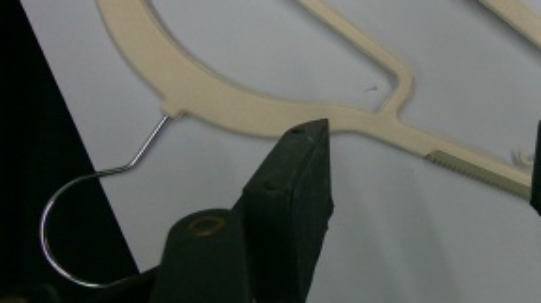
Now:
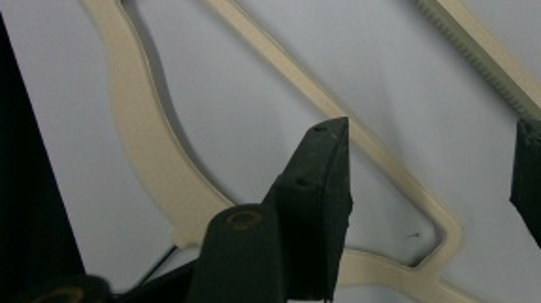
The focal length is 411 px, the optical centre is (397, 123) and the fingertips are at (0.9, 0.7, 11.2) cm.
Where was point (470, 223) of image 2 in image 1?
[419, 71]
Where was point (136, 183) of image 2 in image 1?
[126, 66]
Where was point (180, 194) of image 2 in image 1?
[167, 71]
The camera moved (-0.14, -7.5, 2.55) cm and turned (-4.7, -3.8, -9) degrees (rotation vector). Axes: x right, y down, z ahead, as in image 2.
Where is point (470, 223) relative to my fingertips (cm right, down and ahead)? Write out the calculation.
Same point in image 1: (419, 71)
Lens distortion: small
Without the rotation = (419, 71) rotated by (4.7, 3.8, 9) degrees = (458, 42)
Parallax in y = 42 - 223 = -181 px
Pixels from centre = 42 - 123 = -81 px
Depth = (focal length * move down - pixels from centre * move ahead) / parallax = (411 * (-7.5) - (-81) * 2.55) / (-181) = (-3082.5 - (-206.55)) / (-181) = -2875.95 / (-181) = 15.9 cm
Right of the camera = (x - centre x) * depth / focal length = (470 - 397) * 15.9 / 411 = 2.8 cm
Down from the camera = (y - centre y) * depth / focal length = (223 - 123) * 15.9 / 411 = 3.9 cm
Offset = (right, down, depth) - fingertips = (2.8, 3.9, 15.9) - (0.9, 0.7, 11.2) = (1.9, 3.2, 4.7) cm
Between the fingers? no
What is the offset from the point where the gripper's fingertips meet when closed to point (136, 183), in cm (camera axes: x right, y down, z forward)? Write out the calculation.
Same point in image 1: (126, 66)
Lens distortion: small
Without the rotation = (126, 66) rotated by (4.7, 3.8, 9) degrees = (173, -5)
Parallax in y = -5 - 183 = -188 px
Pixels from centre = -5 - 123 = -128 px
Depth = (focal length * move down - pixels from centre * move ahead) / parallax = (411 * (-7.5) - (-128) * 2.55) / (-188) = (-3082.5 - (-326.4)) / (-188) = -2756.1 / (-188) = 14.7 cm
Right of the camera = (x - centre x) * depth / focal length = (136 - 397) * 14.7 / 411 = -9.3 cm
Down from the camera = (y - centre y) * depth / focal length = (183 - 123) * 14.7 / 411 = 2.1 cm
Offset = (right, down, depth) - fingertips = (-9.3, 2.1, 14.7) - (0.9, 0.7, 11.2) = (-10.2, 1.4, 3.5) cm
Between the fingers? no
